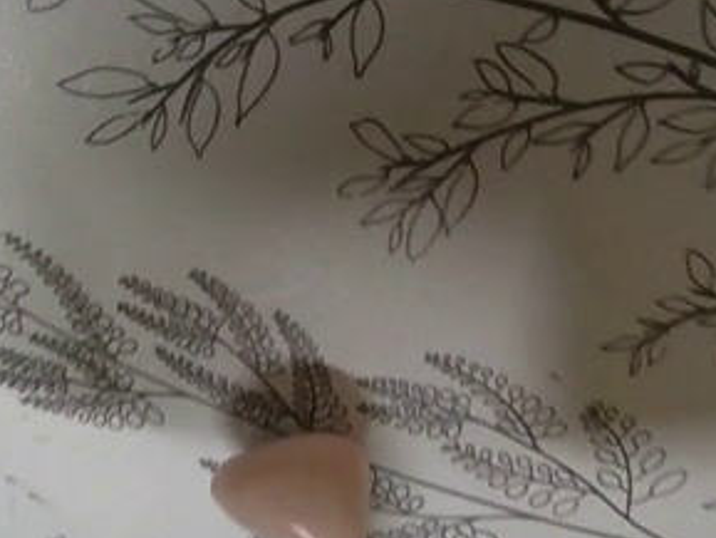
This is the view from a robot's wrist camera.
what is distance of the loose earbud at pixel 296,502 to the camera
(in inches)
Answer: 4.0
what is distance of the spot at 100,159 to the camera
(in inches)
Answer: 3.5
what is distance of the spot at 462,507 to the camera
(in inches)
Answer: 4.5
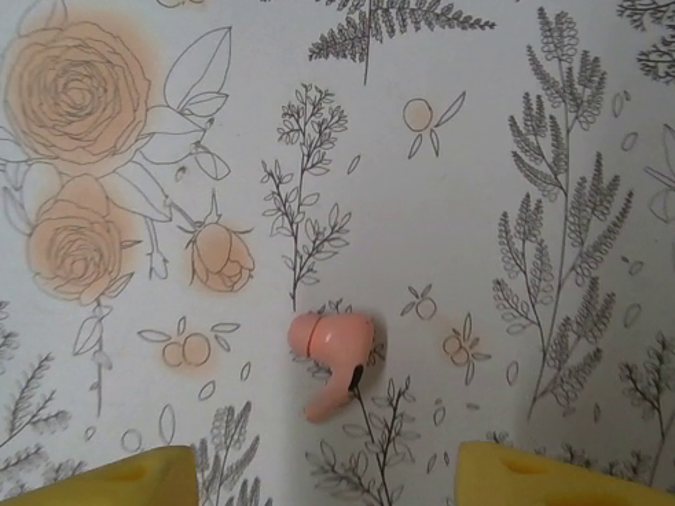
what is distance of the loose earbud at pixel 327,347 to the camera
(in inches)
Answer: 5.3
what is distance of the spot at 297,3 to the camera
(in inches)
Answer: 5.6
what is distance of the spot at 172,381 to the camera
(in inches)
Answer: 5.8
